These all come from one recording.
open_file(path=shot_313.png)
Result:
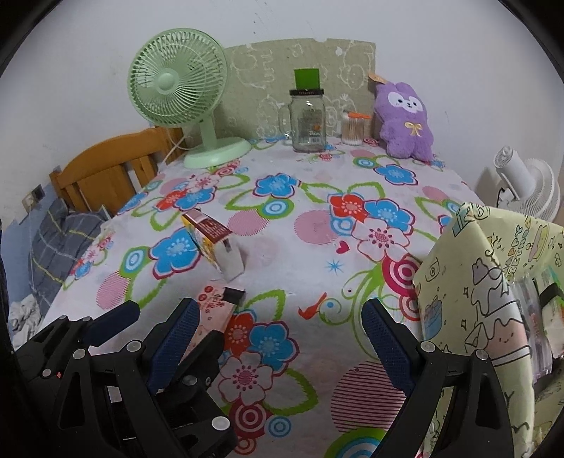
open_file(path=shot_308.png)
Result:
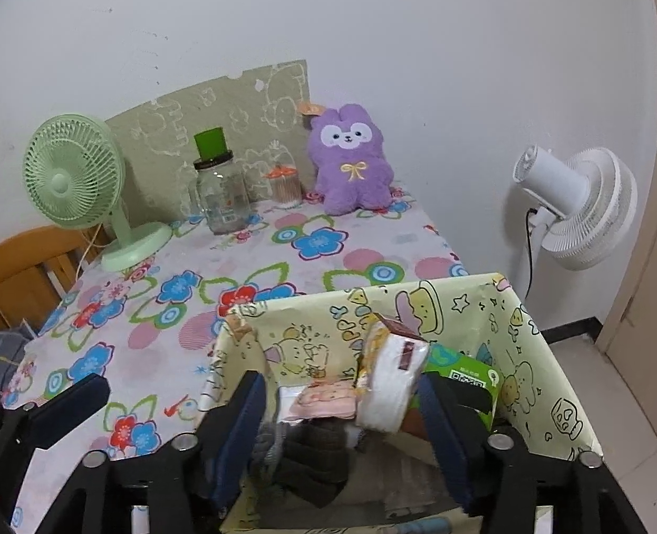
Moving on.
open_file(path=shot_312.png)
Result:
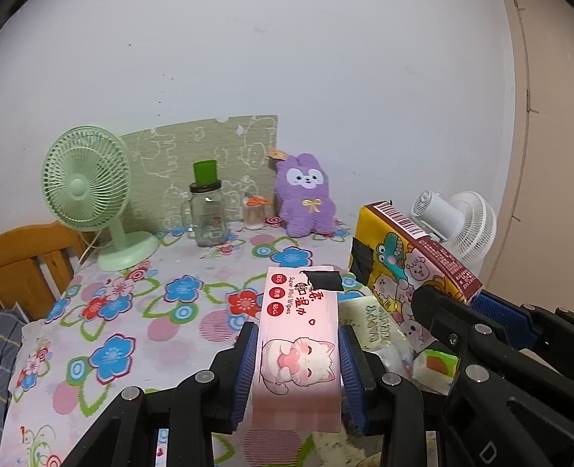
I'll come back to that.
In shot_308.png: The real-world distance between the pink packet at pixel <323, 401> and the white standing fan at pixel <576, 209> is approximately 0.634 m.
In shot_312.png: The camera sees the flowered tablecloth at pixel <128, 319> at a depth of 0.337 m.
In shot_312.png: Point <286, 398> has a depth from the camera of 0.091 m.
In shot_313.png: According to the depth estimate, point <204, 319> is 0.163 m from the camera.
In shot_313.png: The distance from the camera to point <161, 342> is 0.072 m.
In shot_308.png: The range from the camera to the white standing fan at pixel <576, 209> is 0.510 m.
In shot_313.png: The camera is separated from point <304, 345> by 0.150 m.
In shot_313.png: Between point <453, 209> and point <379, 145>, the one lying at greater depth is point <379, 145>.
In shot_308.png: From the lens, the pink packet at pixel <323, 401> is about 0.180 m away.
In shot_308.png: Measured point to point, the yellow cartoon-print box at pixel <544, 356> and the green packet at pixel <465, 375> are 0.050 m apart.
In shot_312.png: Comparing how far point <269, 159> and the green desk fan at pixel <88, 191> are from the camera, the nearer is the green desk fan at pixel <88, 191>.
